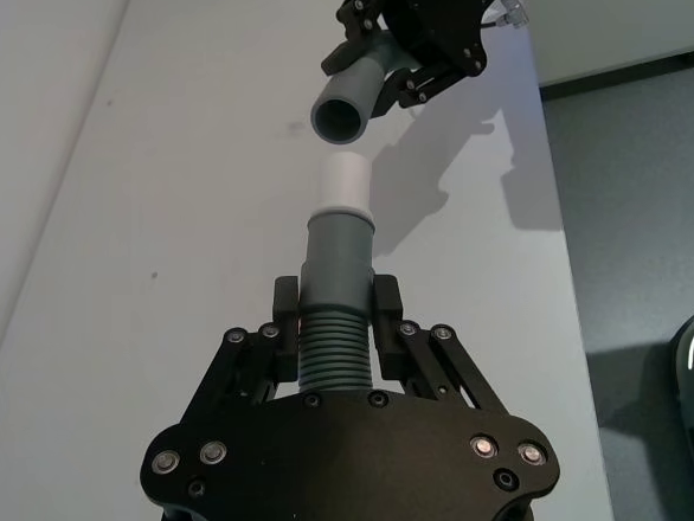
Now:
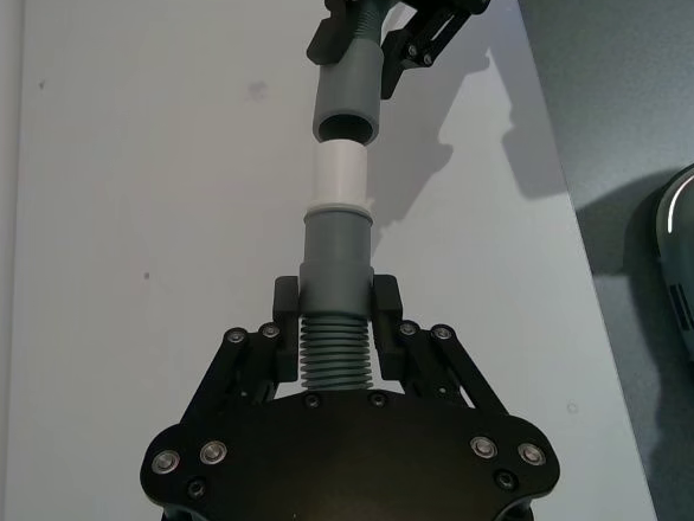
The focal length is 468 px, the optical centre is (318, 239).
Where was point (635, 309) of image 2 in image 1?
[650, 449]
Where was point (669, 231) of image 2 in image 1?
[689, 366]
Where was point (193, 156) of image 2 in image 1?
[218, 176]
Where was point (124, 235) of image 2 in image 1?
[140, 235]
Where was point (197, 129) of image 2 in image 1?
[227, 154]
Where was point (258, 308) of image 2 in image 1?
[243, 317]
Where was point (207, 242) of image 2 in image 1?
[212, 251]
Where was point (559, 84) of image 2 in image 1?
[586, 207]
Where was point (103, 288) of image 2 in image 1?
[107, 280]
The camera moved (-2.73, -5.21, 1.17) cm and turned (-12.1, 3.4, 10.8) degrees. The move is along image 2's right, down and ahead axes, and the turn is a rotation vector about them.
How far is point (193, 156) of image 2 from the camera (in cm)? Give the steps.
Same point in image 1: (218, 176)
Lens distortion: small
Without the rotation = (218, 176) rotated by (12.1, -3.4, -10.8) degrees = (163, 94)
Shift in y = 94 - 156 = -62 px
Pixels from centre = 94 - 239 = -145 px
Depth = (focal length * move down - pixels from centre * move ahead) / shift = (468 * (-5.21) - (-145) * 1.17) / (-62) = (-2438.28 - (-169.65)) / (-62) = -2268.63 / (-62) = 36.6 cm
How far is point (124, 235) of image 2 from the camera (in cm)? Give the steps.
Same point in image 1: (140, 235)
Lens distortion: small
Without the rotation = (140, 235) rotated by (12.1, -3.4, -10.8) degrees = (97, 172)
Shift in y = 172 - 235 = -63 px
Pixels from centre = 172 - 239 = -67 px
Depth = (focal length * move down - pixels from centre * move ahead) / shift = (468 * (-5.21) - (-67) * 1.17) / (-63) = (-2438.28 - (-78.39)) / (-63) = -2359.89 / (-63) = 37.5 cm
